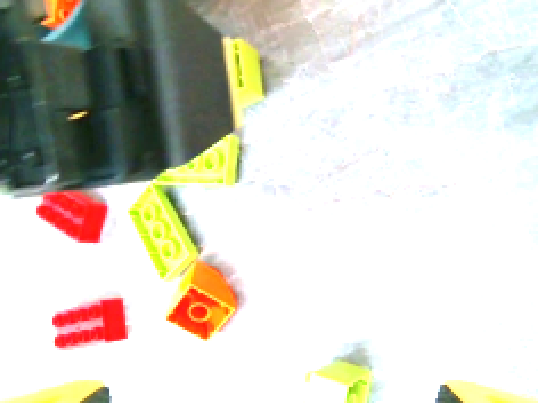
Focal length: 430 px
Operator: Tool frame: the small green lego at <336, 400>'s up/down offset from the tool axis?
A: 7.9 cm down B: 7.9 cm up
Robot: A
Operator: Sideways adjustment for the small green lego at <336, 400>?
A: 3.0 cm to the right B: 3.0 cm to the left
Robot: A
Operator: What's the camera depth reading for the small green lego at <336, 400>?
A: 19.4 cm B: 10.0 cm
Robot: A
